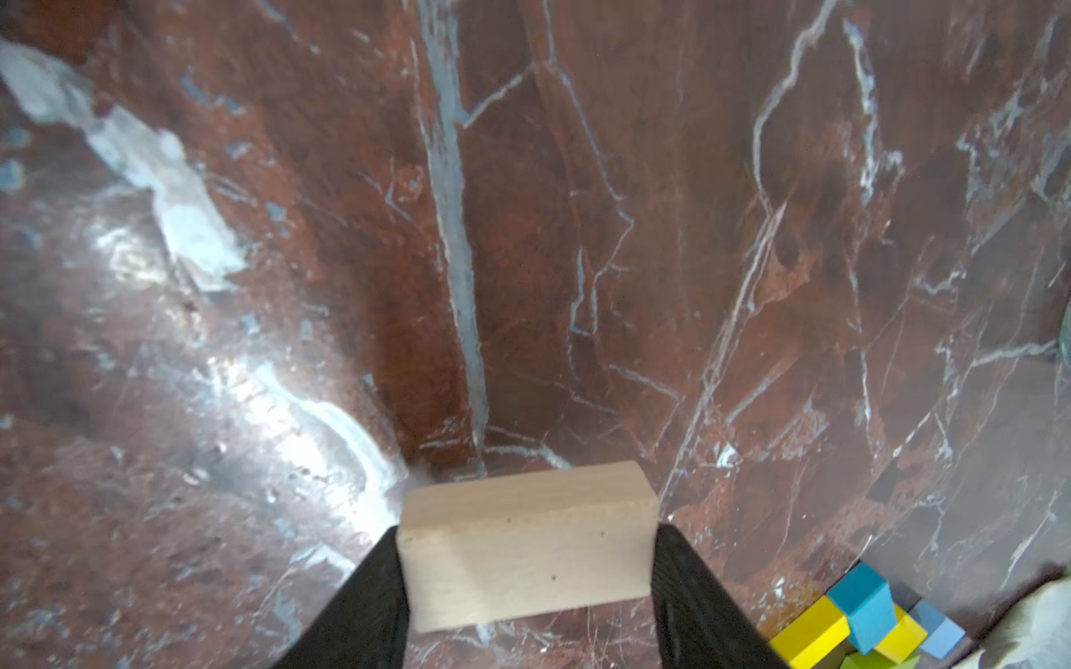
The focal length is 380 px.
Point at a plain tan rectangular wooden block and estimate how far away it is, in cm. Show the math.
Position in the image: (526, 544)
Edge pixels: (401, 562), (656, 527)
Size in the image = √((656 − 401)² + (562 − 527)²) = 257 px
Physical size ≈ 5.7 cm
Depth = focal length × physical size / size in the image = 380 × 5.7 / 257 = 8.4 cm
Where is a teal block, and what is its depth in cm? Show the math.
Position in the image: (860, 595)
Edge pixels: (848, 621), (888, 585)
Size in the image = √((888 − 848)² + (621 − 585)²) = 54 px
Physical size ≈ 3.0 cm
Depth = focal length × physical size / size in the image = 380 × 3.0 / 54 = 21.1 cm
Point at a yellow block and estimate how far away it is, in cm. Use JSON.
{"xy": [816, 633], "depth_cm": 21.6}
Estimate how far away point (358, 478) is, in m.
0.105
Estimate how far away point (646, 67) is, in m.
0.094
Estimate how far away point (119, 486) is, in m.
0.087
